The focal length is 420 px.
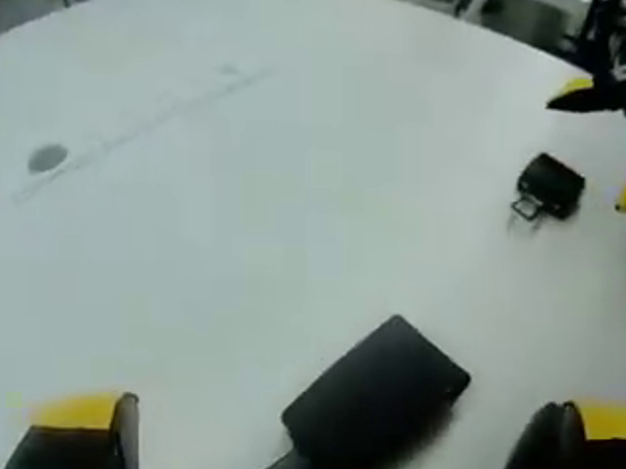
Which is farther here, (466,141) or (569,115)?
(569,115)

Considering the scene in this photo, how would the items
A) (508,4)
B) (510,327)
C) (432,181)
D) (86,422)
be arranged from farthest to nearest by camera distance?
1. (508,4)
2. (432,181)
3. (510,327)
4. (86,422)

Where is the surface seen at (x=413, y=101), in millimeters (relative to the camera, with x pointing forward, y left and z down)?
(430, -107, -143)

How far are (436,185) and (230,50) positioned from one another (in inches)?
13.40

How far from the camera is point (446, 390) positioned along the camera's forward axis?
0.179 m

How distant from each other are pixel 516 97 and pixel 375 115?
21.8 cm

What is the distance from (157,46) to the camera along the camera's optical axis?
1.679 ft

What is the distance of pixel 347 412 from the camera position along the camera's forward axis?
0.168 metres

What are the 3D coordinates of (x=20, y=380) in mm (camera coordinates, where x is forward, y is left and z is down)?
(183, 163, 84)

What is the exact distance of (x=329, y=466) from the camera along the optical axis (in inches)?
6.19

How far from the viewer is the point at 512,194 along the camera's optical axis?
32.6cm

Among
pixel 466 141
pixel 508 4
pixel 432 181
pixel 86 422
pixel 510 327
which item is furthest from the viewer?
pixel 508 4

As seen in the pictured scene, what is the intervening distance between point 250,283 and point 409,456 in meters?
0.132

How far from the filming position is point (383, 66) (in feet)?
1.625

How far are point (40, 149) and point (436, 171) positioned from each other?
0.363m

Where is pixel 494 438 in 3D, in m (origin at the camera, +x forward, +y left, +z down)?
(0.183, -0.090, 0.106)

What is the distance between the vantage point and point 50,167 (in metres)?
0.313

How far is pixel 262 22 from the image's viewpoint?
1.961 ft

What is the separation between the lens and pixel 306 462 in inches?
6.60

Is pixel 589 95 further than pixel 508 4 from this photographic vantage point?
No

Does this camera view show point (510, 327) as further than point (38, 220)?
No

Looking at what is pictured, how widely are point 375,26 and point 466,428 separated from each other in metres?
0.619

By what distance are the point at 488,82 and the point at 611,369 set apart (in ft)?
1.363
